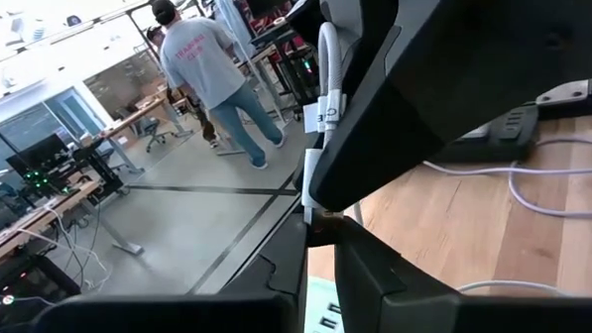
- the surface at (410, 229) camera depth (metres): 0.38
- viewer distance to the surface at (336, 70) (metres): 0.10
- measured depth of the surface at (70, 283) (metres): 2.47
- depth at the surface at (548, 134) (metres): 0.40
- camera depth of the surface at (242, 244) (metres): 2.23
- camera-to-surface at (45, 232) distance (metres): 2.48
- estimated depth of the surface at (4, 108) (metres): 3.74
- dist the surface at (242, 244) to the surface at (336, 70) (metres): 2.24
